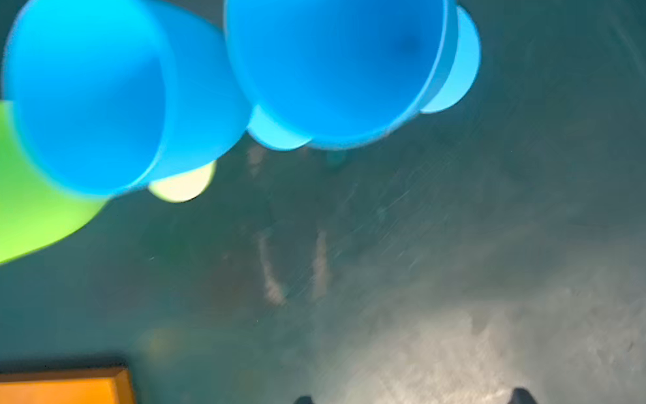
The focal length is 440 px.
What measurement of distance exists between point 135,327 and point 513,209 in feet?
1.168

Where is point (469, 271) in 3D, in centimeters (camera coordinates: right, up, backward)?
(11.0, -4.8, -31.5)

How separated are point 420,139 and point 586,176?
0.382ft

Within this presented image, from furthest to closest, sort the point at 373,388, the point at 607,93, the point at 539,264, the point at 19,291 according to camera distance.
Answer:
the point at 19,291 > the point at 373,388 > the point at 539,264 > the point at 607,93

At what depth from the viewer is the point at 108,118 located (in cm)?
23.9

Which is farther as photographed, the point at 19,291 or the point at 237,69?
the point at 19,291

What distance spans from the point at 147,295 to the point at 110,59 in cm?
25.8

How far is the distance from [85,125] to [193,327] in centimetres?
24.0

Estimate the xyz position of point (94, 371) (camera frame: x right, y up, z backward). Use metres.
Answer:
(-0.204, -0.145, -0.471)

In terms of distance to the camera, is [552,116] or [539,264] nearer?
[552,116]

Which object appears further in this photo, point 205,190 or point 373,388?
point 205,190

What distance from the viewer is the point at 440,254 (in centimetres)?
32.1

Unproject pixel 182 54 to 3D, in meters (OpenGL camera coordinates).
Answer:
(-0.055, 0.057, -0.189)

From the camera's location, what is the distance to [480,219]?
304 mm

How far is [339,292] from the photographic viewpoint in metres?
0.362

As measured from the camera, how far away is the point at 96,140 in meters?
0.232

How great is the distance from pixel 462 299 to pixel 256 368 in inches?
7.55

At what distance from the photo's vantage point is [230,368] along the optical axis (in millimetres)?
419

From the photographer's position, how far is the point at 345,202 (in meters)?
0.345

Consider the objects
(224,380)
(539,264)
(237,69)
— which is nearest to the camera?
(237,69)

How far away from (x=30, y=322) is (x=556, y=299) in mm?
497

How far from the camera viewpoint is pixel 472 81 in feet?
0.942

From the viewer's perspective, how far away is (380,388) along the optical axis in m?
0.363
